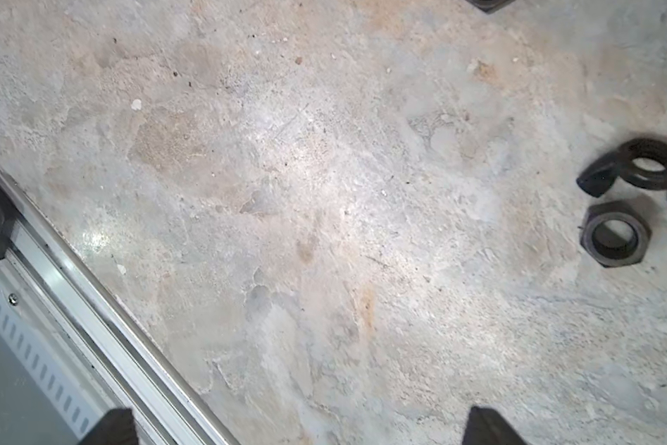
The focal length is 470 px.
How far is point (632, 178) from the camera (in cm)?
16.6
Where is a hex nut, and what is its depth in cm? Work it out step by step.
Position in the image: (614, 249)
Edges: (615, 201), (615, 266)
Span in pixels = 266 − 201 = 65 px
True span ≈ 2.3 cm
Distance from the camera = focal length × true span ÷ span in pixels = 470 × 2.3 ÷ 65 = 16.6 cm
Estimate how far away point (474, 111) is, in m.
0.203
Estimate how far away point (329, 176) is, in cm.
24.1
